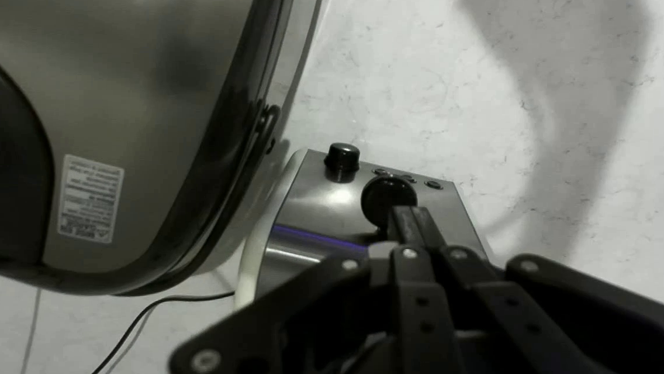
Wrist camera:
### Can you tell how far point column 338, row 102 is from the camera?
38.0 cm

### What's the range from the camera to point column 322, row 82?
37.5 cm

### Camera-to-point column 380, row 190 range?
24.7 cm

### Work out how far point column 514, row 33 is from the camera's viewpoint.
34.7 cm

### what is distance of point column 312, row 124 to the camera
39.0 cm

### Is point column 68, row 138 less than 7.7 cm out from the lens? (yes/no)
no

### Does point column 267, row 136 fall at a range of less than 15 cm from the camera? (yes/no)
no

